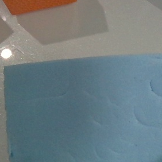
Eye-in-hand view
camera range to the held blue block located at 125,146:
6.1 cm
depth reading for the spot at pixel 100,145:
6.1 cm
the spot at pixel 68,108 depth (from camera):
6.3 cm
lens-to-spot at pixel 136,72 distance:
6.5 cm
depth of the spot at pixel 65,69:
6.6 cm
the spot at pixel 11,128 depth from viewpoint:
6.3 cm
